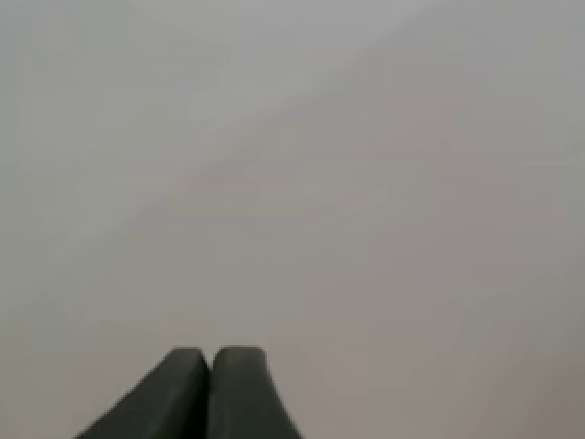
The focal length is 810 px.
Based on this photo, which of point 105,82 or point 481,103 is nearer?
point 105,82

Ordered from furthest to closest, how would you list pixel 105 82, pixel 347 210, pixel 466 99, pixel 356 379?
1. pixel 356 379
2. pixel 347 210
3. pixel 466 99
4. pixel 105 82

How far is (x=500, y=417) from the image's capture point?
60.2 cm

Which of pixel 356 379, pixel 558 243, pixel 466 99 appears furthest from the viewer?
pixel 356 379

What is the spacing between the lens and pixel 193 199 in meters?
0.449

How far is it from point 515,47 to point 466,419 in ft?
0.976

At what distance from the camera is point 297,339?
0.527 m

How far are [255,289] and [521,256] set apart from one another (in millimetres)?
167

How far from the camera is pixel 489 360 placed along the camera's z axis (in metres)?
0.564

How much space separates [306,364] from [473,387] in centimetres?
12.6

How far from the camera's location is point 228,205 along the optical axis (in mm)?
455

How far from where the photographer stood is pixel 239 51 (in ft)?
1.305

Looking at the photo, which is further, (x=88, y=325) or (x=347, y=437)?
(x=347, y=437)

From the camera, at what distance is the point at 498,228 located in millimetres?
492

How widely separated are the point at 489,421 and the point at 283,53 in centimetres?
34.2

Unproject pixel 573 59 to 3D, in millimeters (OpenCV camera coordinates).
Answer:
(151, -86, 426)

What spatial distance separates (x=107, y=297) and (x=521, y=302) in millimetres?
264

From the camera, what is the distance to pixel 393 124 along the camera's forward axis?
43.6 centimetres

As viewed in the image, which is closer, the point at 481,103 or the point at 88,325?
the point at 481,103

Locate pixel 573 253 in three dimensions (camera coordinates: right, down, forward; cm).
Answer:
(17.9, 2.1, 51.4)

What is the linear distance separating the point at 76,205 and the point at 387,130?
0.570 feet

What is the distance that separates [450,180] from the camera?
0.465 metres

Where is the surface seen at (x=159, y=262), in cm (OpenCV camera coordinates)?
(-7.7, 2.4, 47.3)
